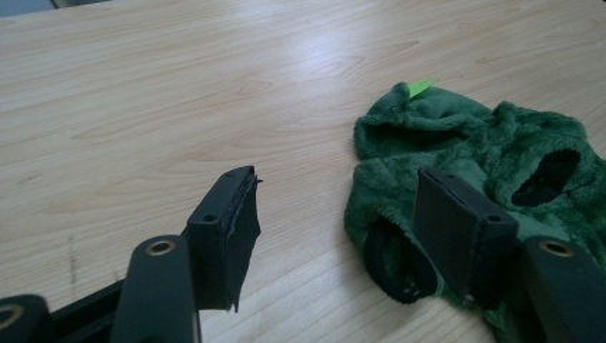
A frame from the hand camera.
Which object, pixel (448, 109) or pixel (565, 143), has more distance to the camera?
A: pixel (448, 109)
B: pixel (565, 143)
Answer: A
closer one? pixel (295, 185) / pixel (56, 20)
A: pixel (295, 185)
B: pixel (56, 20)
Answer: A
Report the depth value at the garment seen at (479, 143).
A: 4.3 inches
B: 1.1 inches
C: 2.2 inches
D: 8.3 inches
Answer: D
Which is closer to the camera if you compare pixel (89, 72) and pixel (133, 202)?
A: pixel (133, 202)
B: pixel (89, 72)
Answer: A
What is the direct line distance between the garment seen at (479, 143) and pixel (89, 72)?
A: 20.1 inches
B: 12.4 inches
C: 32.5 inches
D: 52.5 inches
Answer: B
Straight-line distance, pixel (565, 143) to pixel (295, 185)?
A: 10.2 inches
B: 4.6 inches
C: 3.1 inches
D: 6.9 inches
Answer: D
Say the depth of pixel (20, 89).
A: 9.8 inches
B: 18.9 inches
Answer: A
